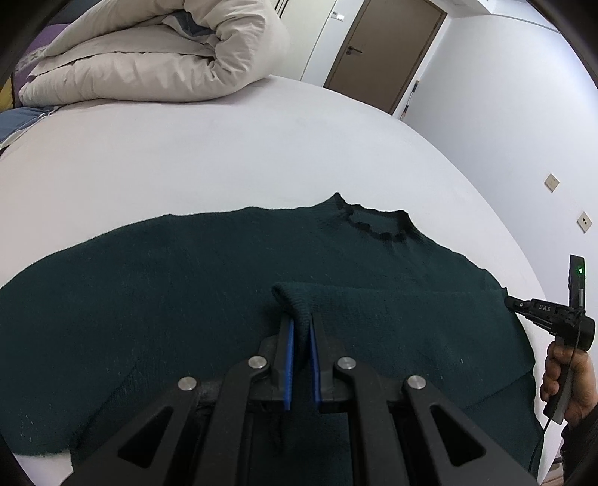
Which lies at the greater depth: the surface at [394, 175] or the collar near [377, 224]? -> Looks like the surface at [394, 175].
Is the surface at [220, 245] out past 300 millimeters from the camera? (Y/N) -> N
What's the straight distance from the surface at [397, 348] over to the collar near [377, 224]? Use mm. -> It comes to 137 millimeters.
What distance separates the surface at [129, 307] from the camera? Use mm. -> Looks like 112 millimeters.
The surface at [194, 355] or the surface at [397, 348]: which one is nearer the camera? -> The surface at [194, 355].
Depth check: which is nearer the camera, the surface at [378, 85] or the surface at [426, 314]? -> The surface at [426, 314] is nearer.
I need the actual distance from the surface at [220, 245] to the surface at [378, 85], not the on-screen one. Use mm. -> approx 2731 millimeters
